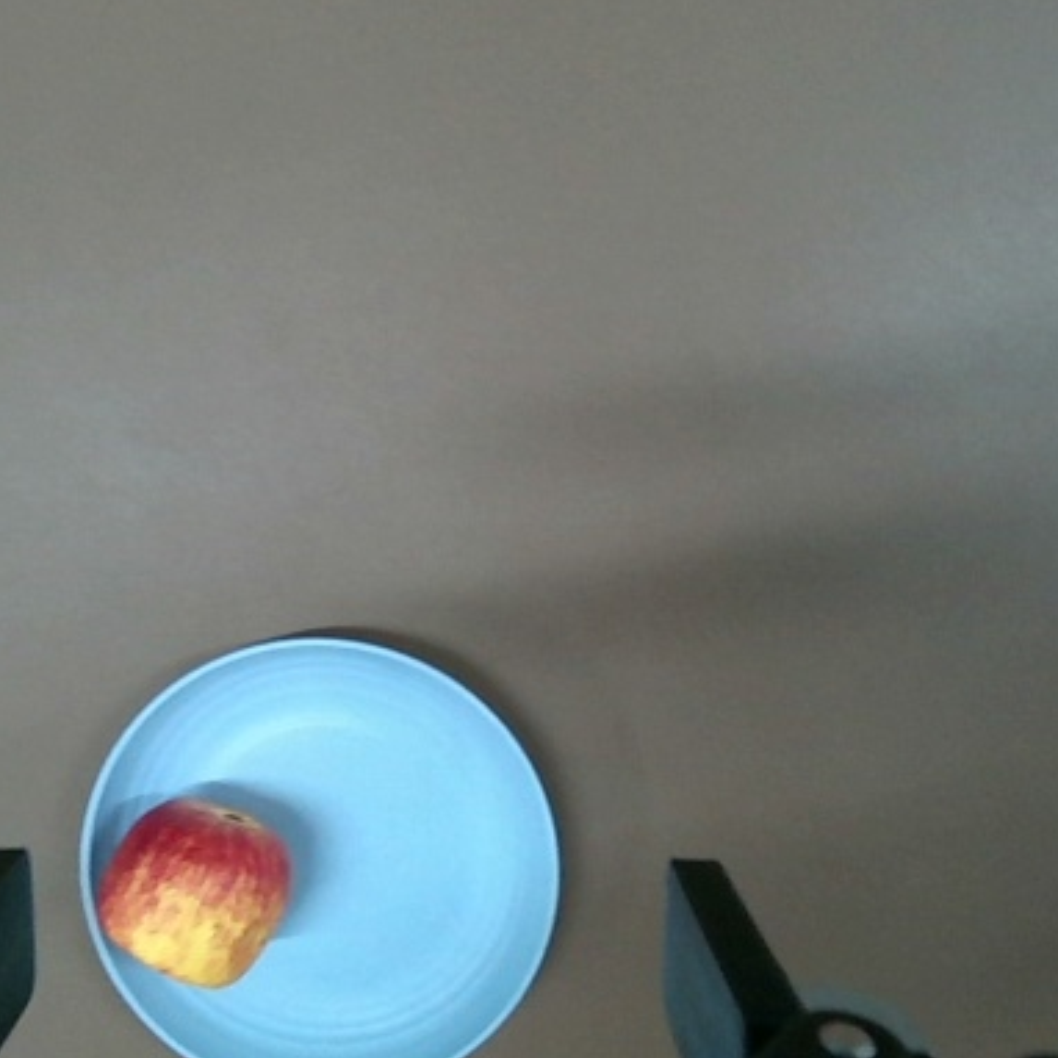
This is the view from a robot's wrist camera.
Measured in real life, the narrower of the apple and the light blue plate seen at column 405, row 807 is the apple.
To place the apple at the light blue plate seen at column 405, row 807, the robot would have to move it horizontally to the right in the image.
